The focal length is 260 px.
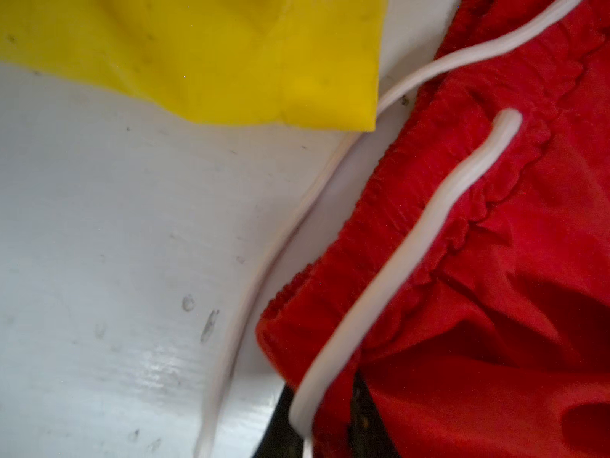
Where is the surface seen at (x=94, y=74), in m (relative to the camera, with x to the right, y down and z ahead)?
(-0.064, -0.044, 0.082)

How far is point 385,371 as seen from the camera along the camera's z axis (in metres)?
0.099

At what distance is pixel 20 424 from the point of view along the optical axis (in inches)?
3.70

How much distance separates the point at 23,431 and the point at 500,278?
17.7 cm

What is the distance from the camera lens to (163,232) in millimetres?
94

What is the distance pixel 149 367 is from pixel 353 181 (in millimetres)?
98

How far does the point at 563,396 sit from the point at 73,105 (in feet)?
0.676

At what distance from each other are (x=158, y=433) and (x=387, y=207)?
11.3cm

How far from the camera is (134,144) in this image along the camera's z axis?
9.0 cm

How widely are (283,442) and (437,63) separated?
0.398 ft

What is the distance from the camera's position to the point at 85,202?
3.55 inches

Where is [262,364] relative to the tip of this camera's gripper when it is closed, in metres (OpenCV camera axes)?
(-0.022, 0.000, 0.007)

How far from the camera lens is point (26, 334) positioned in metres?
0.092

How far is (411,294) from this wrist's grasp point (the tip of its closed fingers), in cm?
4.4

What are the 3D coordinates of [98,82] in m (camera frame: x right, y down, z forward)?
(-0.064, -0.043, 0.084)

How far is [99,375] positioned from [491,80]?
172 millimetres

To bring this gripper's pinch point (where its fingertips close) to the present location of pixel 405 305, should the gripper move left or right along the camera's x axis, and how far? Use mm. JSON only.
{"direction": "right", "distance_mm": 34}

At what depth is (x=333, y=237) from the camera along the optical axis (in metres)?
0.101

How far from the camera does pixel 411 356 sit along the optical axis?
0.331 ft

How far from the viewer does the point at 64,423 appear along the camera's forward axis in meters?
0.095

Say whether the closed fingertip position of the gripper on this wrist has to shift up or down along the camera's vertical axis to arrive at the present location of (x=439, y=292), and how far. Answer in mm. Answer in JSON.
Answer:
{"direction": "up", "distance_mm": 26}

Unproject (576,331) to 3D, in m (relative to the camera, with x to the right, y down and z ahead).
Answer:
(0.115, 0.040, 0.102)
